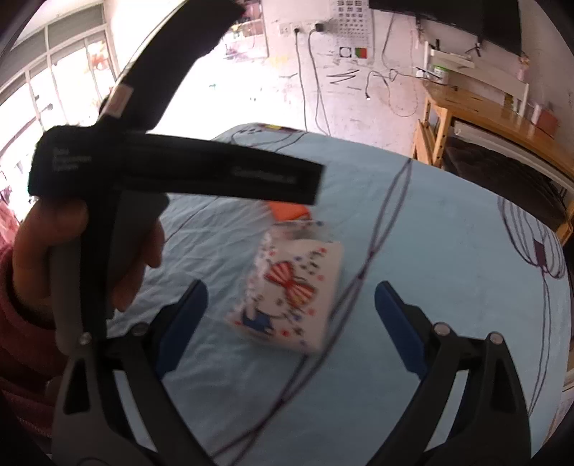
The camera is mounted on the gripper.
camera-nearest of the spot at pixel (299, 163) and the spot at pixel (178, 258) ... The spot at pixel (299, 163)
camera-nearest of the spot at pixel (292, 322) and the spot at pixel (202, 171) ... The spot at pixel (202, 171)
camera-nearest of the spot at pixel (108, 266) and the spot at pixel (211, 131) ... The spot at pixel (108, 266)
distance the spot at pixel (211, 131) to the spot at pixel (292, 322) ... 222.1 centimetres
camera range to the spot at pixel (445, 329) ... 6.4 centimetres
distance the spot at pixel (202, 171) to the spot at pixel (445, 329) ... 11.3 centimetres
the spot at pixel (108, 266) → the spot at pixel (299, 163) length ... 11.1 centimetres
